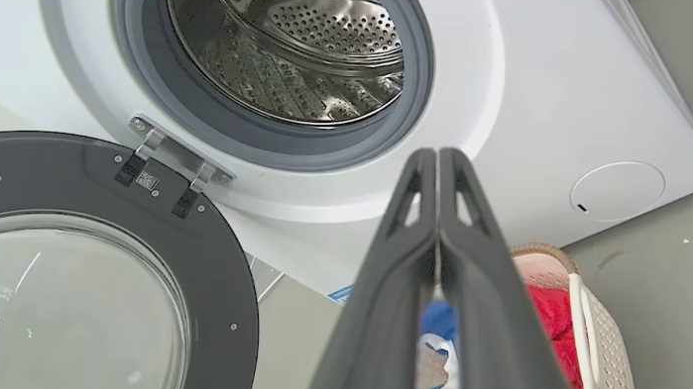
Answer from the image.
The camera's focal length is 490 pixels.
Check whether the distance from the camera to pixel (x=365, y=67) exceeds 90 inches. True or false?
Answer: False
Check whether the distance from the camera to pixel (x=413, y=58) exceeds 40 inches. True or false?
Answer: False
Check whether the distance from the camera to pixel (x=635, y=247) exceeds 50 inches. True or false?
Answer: False
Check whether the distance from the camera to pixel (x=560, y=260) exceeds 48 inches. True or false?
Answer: False
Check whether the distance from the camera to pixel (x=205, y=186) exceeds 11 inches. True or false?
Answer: True
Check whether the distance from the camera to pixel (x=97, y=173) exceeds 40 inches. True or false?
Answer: False
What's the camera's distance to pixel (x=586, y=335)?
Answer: The z-distance from the camera to pixel (x=586, y=335) is 17.5 inches.
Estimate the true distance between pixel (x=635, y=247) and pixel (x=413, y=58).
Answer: The straight-line distance between pixel (x=635, y=247) and pixel (x=413, y=58) is 15.5 inches.
